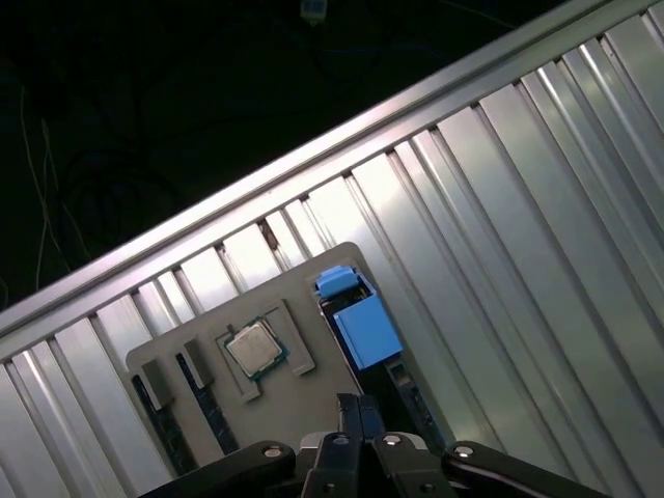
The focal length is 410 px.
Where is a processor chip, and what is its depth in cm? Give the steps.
Position in the image: (254, 348)
Edges: (242, 330), (268, 368)
Size in the image = sqrt((268 - 242)**2 + (368 - 330)**2) = 46 px
Actual size ~ 3.5 cm
Depth = focal length * actual size / size in the image = 410 * 3.5 / 46 = 31.2 cm
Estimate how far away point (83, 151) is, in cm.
115.4
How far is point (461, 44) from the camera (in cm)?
114.2
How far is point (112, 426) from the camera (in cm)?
33.1
